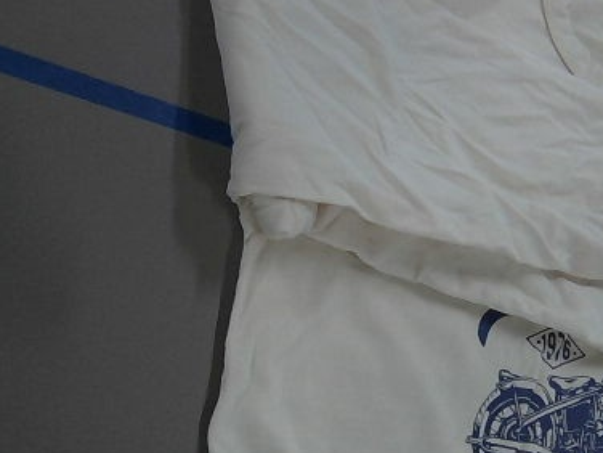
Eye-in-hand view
est. distance the surface at (159, 254) to the surface at (167, 440) ... 0.071 m
distance camera to the surface at (366, 216) ... 0.307 m
distance camera to the surface at (560, 317) ... 0.360 m
proximity winner the surface at (595, 182) vs the surface at (167, 440) ... The surface at (167, 440)
the surface at (159, 254) distance from viewpoint ... 0.291 m
estimated depth of the surface at (299, 206) ... 0.289 m
